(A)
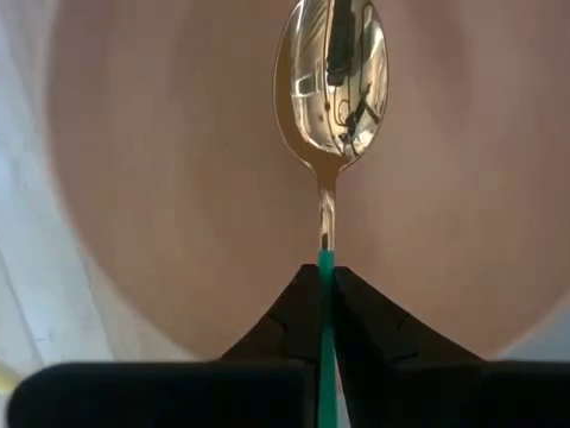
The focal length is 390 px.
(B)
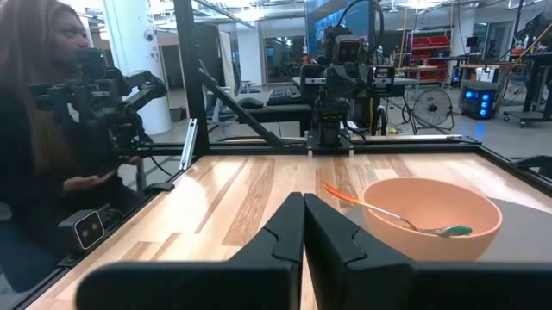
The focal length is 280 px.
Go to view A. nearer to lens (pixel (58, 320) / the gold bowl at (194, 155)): the gold bowl at (194, 155)
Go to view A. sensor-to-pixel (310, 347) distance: 0.062 m
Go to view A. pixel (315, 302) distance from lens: 0.080 m
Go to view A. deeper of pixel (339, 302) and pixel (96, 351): pixel (96, 351)
